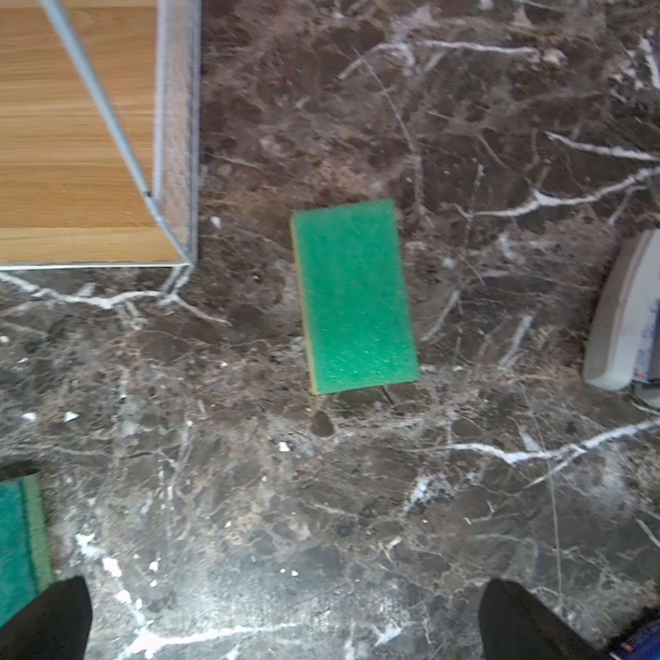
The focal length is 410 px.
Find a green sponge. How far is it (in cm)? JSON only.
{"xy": [353, 294], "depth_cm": 27.5}
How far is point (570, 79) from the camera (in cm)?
30.6
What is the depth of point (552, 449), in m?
0.285
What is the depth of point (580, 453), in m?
0.285
